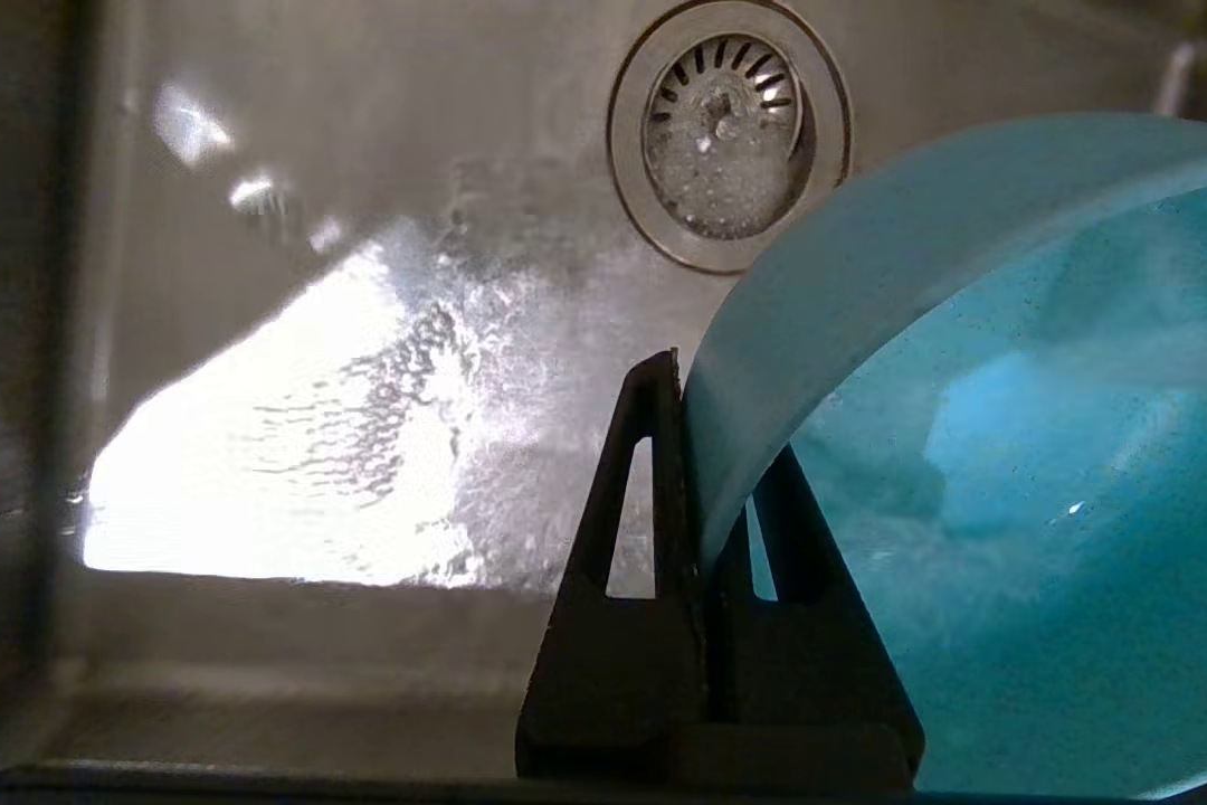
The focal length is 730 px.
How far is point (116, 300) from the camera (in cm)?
25.8
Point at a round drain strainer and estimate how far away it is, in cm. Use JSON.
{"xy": [726, 110], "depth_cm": 30.1}
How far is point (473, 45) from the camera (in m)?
0.269
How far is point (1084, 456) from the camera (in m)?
0.151
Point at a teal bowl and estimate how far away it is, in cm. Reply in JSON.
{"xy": [1039, 303], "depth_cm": 13.4}
